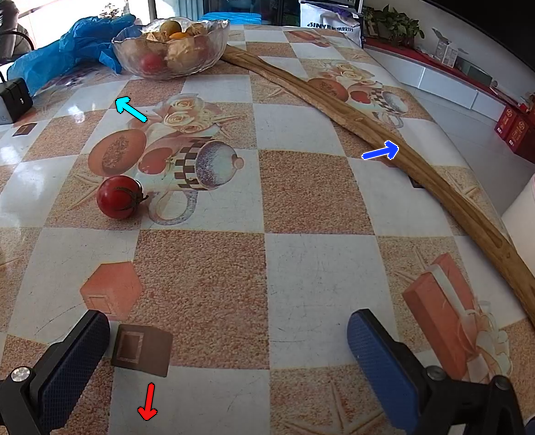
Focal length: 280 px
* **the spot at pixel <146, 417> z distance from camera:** 8.1 cm.
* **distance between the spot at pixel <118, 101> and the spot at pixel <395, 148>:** 23.4 cm.
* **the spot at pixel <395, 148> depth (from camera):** 18.6 cm.
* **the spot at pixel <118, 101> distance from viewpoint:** 21.7 cm.
